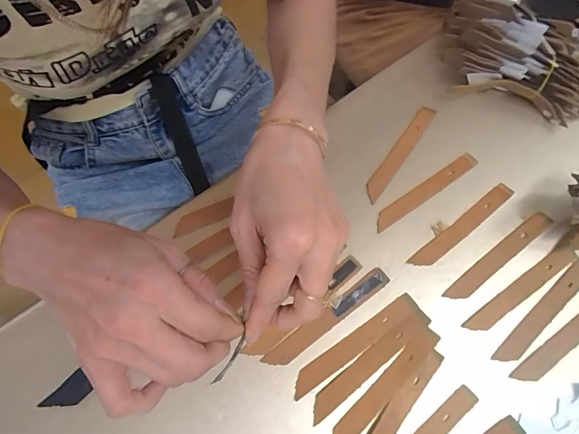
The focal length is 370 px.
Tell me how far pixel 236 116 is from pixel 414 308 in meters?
0.325

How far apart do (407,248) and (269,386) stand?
0.563 ft

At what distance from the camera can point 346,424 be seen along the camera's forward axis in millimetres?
289

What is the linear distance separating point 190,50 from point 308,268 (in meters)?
0.344

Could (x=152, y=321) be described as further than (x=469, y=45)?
No

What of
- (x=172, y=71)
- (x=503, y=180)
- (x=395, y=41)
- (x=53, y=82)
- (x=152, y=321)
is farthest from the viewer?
(x=395, y=41)

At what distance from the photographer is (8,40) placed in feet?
0.748

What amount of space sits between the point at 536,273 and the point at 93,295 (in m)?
0.352

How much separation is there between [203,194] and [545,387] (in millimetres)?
340

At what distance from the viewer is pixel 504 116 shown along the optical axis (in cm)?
39.3

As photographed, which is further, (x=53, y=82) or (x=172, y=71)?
(x=172, y=71)

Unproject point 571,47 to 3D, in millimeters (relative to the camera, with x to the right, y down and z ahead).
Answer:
(299, -180, 388)

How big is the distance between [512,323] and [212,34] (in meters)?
0.456

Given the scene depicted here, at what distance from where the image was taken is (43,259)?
0.204m

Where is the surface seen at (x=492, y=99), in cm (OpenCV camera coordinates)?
(22.1, -12.8, 39.9)

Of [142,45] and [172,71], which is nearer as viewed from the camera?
[142,45]

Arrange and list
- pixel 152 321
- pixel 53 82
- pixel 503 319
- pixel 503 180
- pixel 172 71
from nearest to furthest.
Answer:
1. pixel 152 321
2. pixel 53 82
3. pixel 503 319
4. pixel 503 180
5. pixel 172 71

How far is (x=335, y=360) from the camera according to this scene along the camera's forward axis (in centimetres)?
30.7

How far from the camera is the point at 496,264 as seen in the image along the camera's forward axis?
0.332 metres

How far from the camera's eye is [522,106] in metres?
0.392

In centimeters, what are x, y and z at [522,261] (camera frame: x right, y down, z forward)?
(21.0, 4.1, 33.1)

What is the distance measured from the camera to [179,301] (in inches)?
7.54

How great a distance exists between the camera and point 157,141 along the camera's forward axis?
0.450 meters
